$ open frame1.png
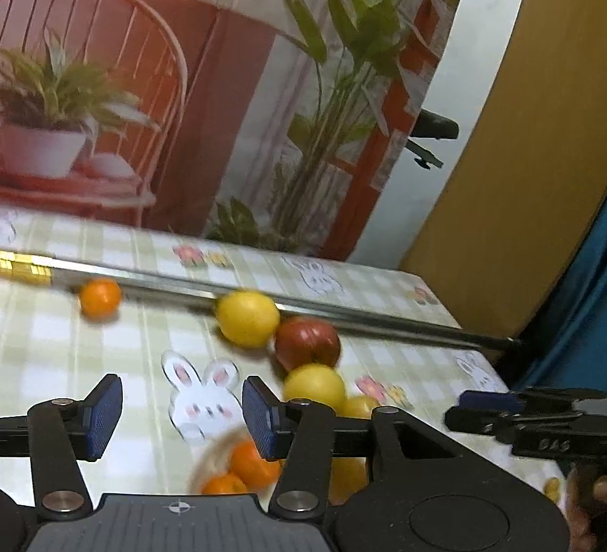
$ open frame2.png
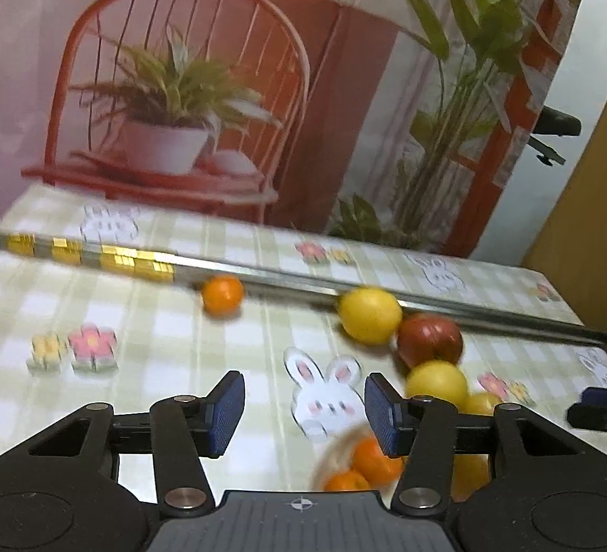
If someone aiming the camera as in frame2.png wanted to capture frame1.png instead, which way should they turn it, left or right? right
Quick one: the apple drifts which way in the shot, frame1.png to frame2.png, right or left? right
